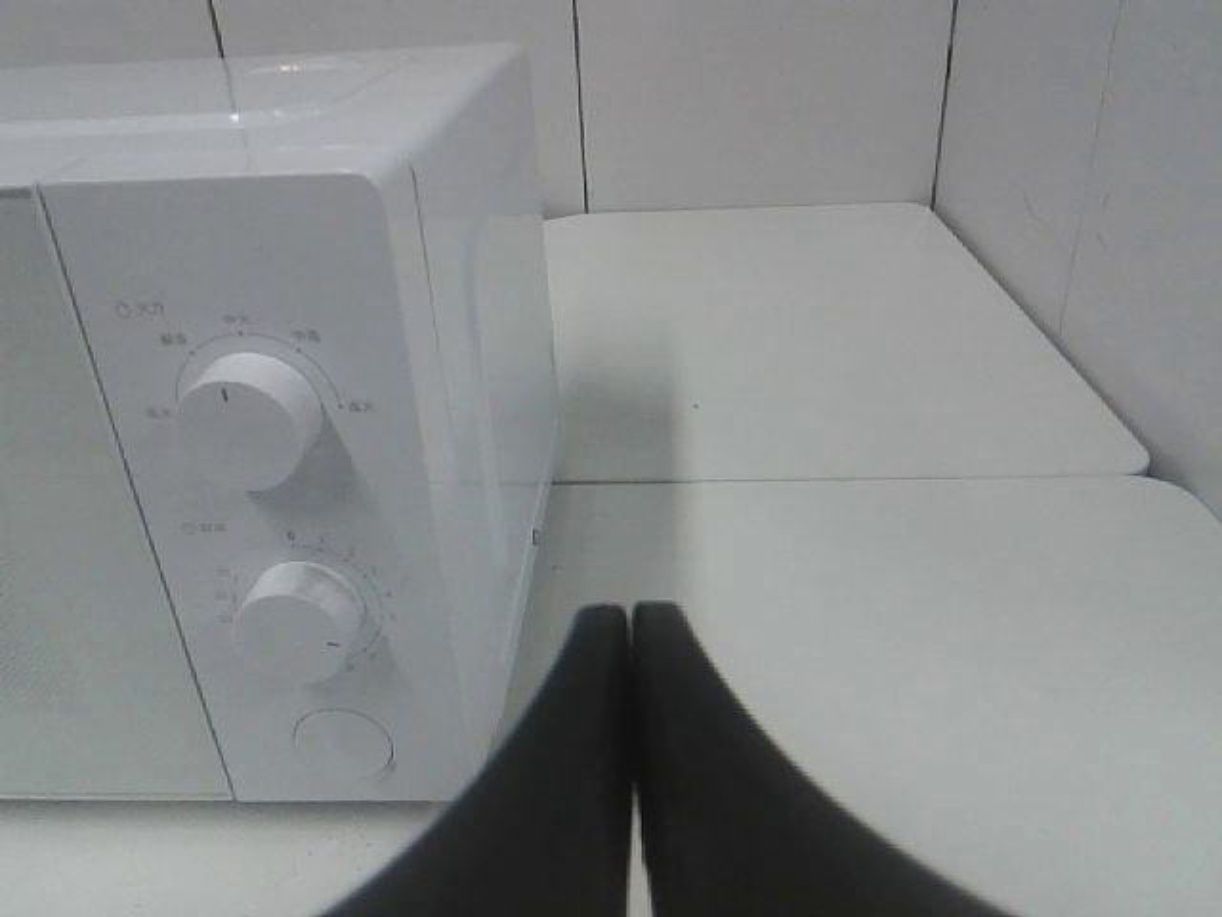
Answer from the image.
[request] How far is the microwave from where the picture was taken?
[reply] I'd say 222mm.
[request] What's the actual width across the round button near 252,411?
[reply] Somewhere near 29mm.
